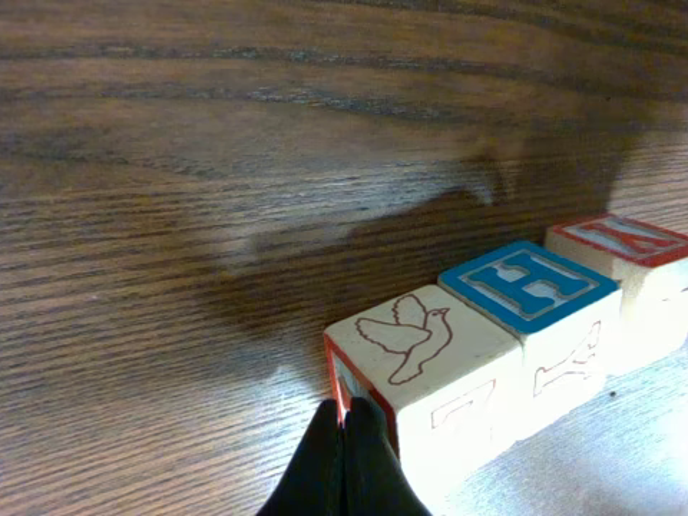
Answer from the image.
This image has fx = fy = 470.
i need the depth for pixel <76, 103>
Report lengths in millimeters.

approximately 68 millimeters

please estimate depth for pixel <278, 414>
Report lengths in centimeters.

approximately 10.8 centimeters

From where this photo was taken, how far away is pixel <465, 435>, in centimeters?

approximately 9.2 centimeters

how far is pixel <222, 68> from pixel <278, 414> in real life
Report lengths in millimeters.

approximately 75 millimeters

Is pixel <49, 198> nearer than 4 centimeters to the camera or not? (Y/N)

N

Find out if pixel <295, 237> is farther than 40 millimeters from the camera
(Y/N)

Y

